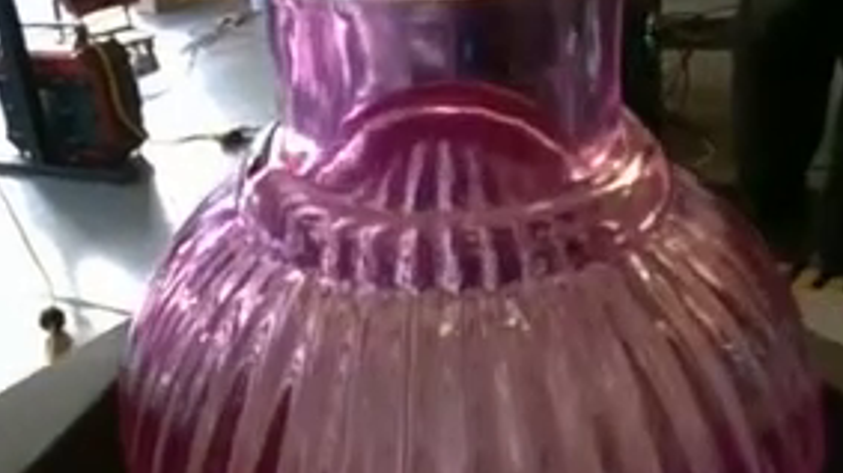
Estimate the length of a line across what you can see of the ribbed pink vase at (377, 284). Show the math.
True span ~ 5.6 cm
Edges: (153, 284), (784, 284)
Span in the image = 784 - 153 = 631 px
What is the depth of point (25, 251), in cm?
266.6
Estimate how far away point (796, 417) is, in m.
0.08
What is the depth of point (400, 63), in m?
0.08
